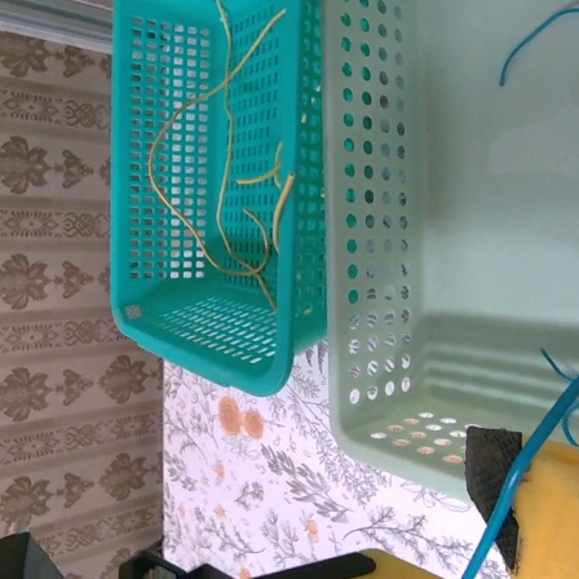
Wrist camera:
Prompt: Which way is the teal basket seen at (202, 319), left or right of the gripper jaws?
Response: left

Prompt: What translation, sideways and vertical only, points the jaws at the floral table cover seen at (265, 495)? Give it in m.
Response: right: 0.042, down: 0.327

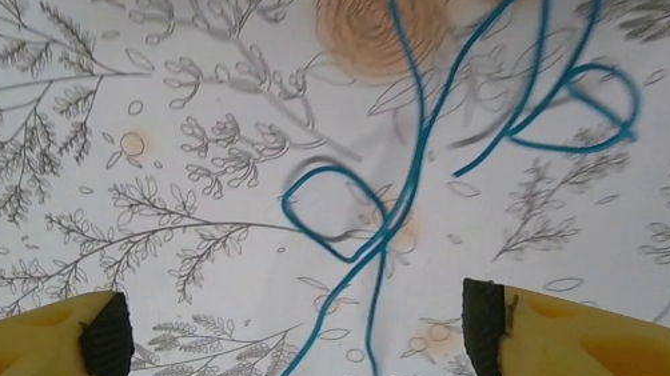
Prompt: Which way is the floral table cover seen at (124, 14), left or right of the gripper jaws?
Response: left

